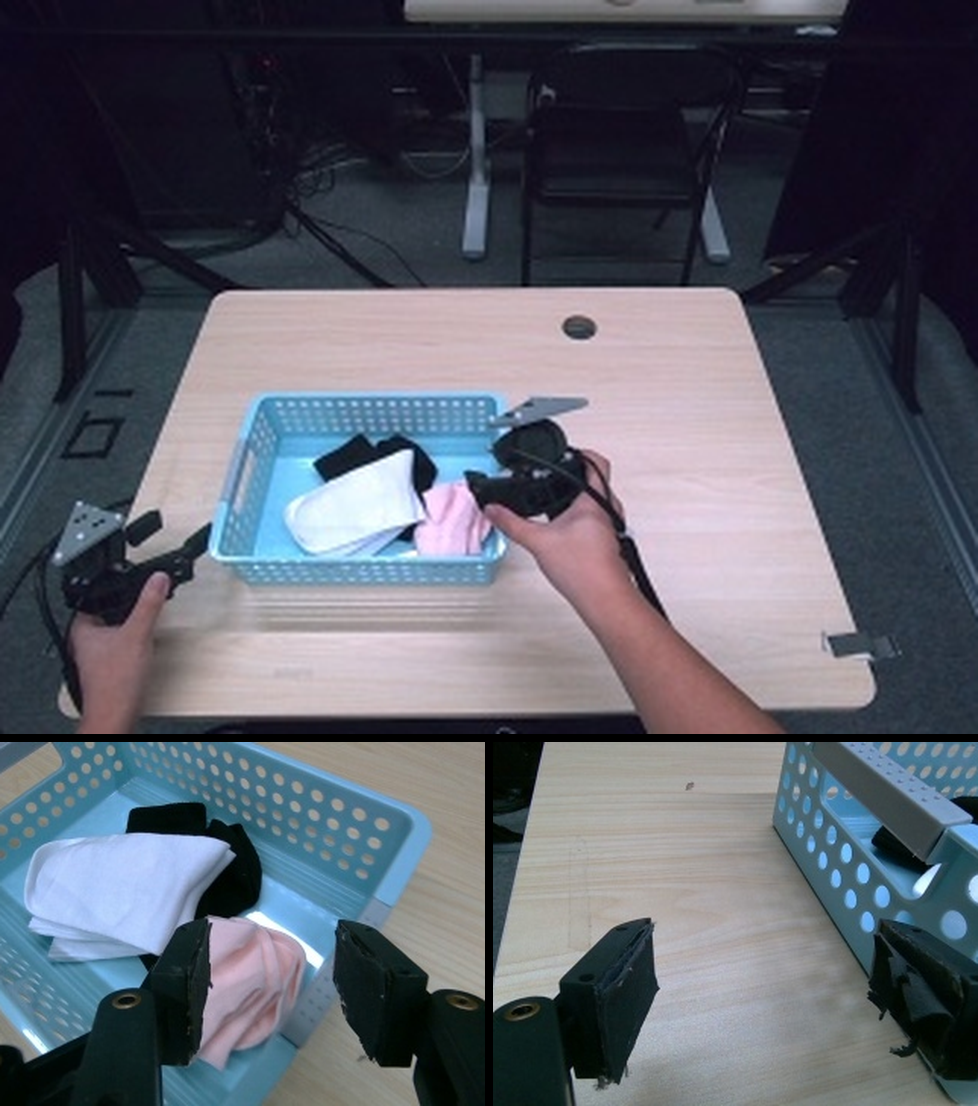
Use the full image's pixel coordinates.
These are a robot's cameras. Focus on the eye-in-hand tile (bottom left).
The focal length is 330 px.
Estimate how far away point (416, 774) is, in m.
0.31
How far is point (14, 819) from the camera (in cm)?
27.1
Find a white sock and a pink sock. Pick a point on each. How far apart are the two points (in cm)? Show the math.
White sock: at (120, 894), depth ≈ 22.5 cm
Pink sock: at (256, 976), depth ≈ 20.1 cm
Difference across the image ≈ 10.6 cm
Depth difference = 22.5 - 20.1 = 2.4 cm
Distance = √(difference across the image² + depth difference²) = √(10.6² + 2.4²) = 10.9 cm
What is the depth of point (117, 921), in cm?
21.8
